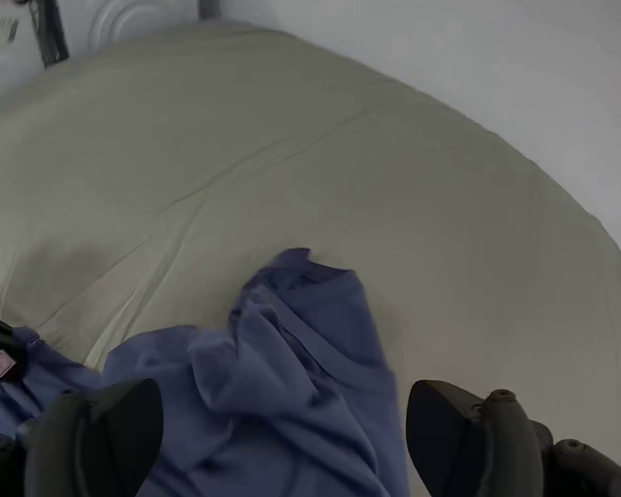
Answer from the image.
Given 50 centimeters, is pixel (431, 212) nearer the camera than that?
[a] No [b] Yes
b
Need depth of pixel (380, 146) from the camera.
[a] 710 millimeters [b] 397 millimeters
b
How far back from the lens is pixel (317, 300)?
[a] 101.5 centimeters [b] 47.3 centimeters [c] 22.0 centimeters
c
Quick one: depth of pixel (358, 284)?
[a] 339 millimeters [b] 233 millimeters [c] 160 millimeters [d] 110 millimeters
b
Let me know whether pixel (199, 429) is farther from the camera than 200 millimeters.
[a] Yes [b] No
b
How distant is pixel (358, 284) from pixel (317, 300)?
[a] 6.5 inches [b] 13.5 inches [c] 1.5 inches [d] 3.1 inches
c
